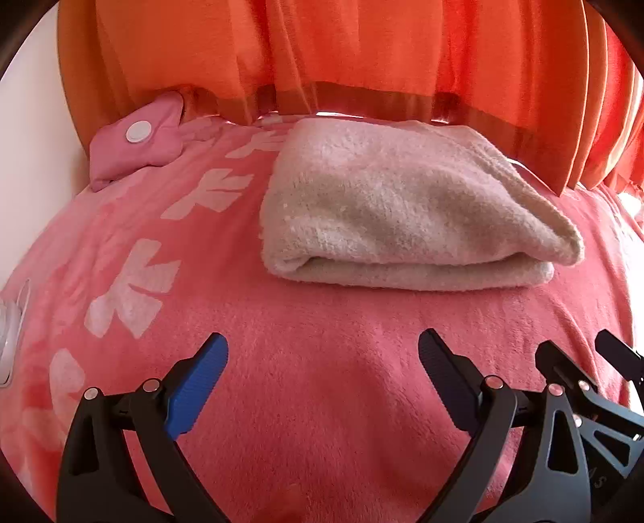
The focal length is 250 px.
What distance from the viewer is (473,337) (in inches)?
5.02

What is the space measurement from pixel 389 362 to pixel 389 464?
5.5 cm

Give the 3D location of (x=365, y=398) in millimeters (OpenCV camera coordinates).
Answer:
(22, 65, 108)

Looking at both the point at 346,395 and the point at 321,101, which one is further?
the point at 321,101

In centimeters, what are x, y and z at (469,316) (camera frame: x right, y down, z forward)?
(9.7, 3.2, 13.8)

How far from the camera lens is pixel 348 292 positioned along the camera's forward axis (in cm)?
15.4

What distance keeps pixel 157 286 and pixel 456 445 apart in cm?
21.9

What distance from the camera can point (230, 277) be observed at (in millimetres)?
164

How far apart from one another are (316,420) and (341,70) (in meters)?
0.458

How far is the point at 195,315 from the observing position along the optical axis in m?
0.142

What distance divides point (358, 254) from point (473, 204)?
0.252 feet

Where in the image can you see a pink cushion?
(137,141)

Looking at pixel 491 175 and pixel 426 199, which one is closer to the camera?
pixel 426 199

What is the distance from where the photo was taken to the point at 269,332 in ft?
0.445

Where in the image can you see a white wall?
(32, 161)

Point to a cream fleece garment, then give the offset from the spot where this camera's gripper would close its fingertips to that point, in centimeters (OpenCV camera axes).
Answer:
[403,205], offset (4.5, -6.7, -0.5)

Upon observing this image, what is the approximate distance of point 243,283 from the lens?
0.527ft

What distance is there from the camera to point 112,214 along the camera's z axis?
23.0 cm

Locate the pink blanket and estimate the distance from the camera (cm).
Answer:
(322, 362), 12.3 cm

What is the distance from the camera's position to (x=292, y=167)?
13.9 cm

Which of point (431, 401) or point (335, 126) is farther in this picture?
point (335, 126)
